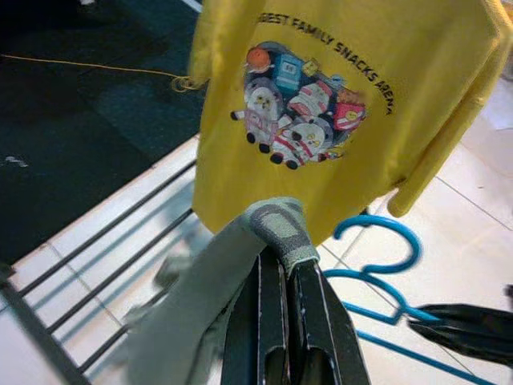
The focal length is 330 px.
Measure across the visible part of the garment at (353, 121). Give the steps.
Actual span ≈ 42.8 cm
Endpoints: (201, 121), (470, 121)
Apparent span = 470 − 201 = 269 px
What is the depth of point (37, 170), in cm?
96.1
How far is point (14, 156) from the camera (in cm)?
97.0
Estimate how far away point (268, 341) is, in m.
0.07
